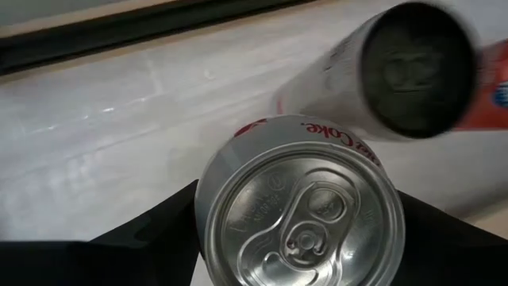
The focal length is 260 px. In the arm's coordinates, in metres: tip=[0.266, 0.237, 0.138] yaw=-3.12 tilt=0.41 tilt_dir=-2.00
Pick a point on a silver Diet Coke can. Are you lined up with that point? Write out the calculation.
Silver Diet Coke can: pixel (298, 210)
Going straight down, the gripper lands at: (280, 190)
Gap right in the image ≈ -0.005 m (measured parallel to the ground, though from here the point appears right of the landing spot)
Gap up in the image ≈ 0.000 m
Image right, in the arm's axes = (cos(yaw), sin(yaw)) = (cos(-3.12), sin(-3.12)) = (-1.000, -0.022)
Image up, in the arm's axes = (-sin(yaw), cos(yaw)) = (0.022, -1.000)
Move = gap right · image right + gap up · image up = -0.005 · (-1.000, -0.022) + 0.000 · (0.022, -1.000) = (0.005, 0.000) m
Goal = tip + move = (0.266, 0.237) + (0.005, 0.000) = (0.271, 0.237) m
Length of the move = √(0.005² + 0.000²) = 0.005 m
Lined up (within 0.02 m)? 0.005 < 0.02, so yes
